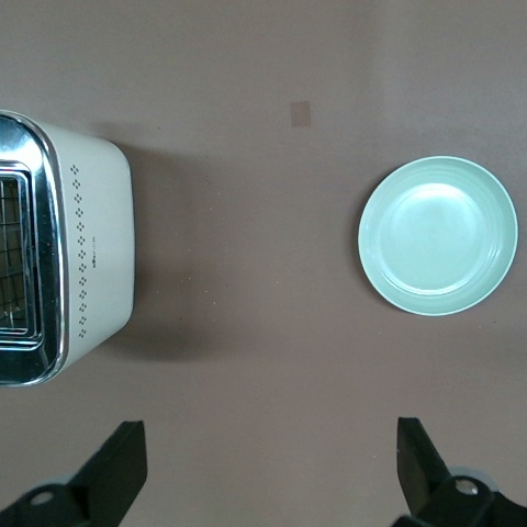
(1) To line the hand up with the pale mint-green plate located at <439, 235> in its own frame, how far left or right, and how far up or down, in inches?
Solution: 7.3 right, 2.8 up
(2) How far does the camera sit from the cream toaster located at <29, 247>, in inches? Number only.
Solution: 14.5
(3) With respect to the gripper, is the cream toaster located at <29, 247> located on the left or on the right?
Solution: left
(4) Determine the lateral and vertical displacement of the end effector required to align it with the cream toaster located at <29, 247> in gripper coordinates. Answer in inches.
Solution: 8.9 left, 2.4 up
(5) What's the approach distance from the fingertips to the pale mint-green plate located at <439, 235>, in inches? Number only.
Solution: 15.2
